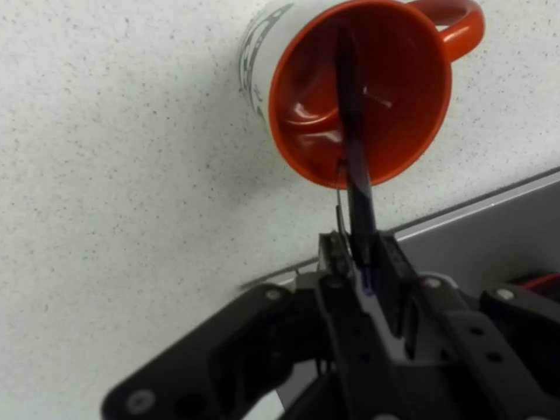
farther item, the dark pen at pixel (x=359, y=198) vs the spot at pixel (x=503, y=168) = spot at pixel (x=503, y=168)
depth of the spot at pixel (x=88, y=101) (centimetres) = 25
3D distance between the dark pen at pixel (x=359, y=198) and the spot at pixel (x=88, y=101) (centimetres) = 18
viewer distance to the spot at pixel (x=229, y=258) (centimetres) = 33
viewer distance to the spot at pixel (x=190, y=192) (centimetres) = 29
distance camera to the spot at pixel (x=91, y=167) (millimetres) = 271
